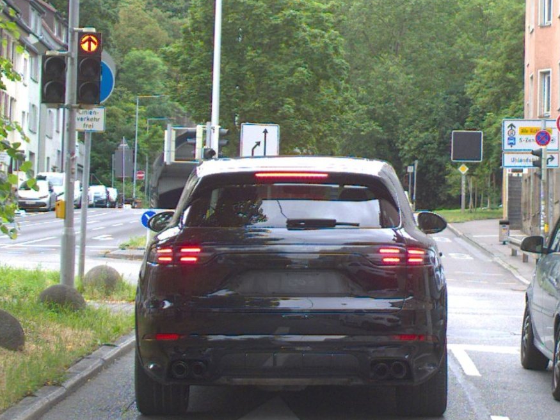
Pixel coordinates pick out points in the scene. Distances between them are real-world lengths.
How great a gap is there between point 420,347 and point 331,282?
66 cm

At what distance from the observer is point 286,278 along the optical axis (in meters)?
13.2

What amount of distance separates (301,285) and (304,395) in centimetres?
95

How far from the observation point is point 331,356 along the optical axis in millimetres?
13086

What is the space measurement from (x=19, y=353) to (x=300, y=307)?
4.09 meters

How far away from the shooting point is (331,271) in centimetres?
1310

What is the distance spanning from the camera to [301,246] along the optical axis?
13.2 m

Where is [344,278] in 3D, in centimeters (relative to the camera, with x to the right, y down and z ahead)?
(39, 41, 1315)

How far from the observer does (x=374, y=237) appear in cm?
1311

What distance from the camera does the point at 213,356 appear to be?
13248 mm

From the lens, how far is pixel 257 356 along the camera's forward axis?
43.1ft

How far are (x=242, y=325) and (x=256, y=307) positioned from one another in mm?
145

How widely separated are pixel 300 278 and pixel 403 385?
107cm

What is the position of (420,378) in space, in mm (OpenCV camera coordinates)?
(851, 1015, 13326)

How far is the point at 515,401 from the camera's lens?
50.3ft

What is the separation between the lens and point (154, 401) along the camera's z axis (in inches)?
544

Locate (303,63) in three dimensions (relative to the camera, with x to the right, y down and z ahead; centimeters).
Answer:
(74, -467, 7045)
